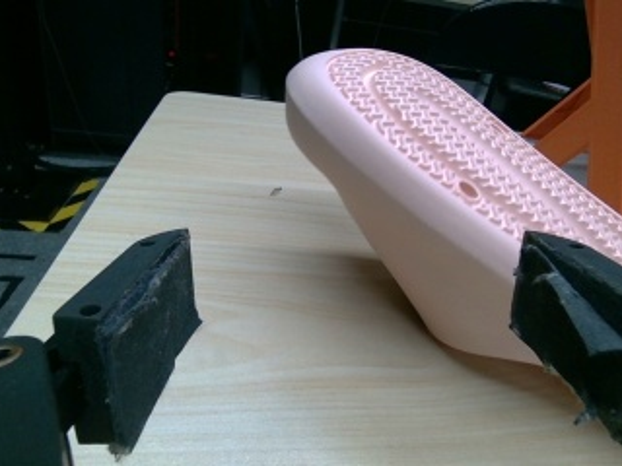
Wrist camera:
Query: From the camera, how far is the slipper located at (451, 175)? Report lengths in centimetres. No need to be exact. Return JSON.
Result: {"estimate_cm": 15}
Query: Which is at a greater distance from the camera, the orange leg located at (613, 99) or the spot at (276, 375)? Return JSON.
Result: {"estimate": "orange leg located at (613, 99)"}
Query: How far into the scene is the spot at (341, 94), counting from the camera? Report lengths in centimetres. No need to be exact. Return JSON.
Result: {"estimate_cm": 16}
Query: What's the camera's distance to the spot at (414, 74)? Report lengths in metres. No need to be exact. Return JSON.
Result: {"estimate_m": 0.20}
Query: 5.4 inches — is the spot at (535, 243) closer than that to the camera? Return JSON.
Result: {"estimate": true}
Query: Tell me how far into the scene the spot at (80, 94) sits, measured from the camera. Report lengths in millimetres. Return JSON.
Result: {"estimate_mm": 1396}
